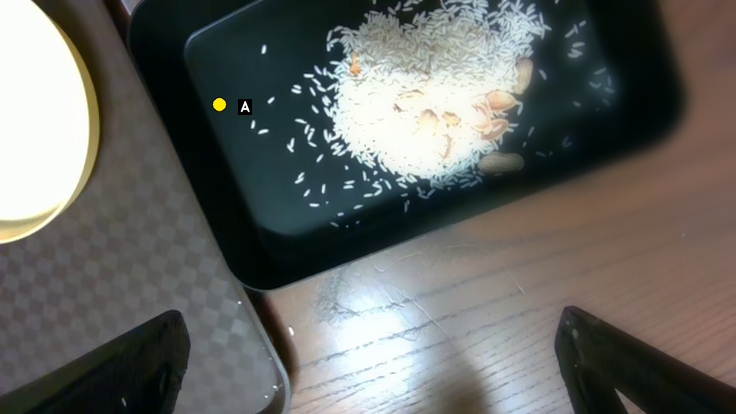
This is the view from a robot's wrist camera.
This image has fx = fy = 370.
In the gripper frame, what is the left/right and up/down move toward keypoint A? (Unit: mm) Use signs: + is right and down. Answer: [-101, -28]
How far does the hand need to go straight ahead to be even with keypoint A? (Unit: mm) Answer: 190
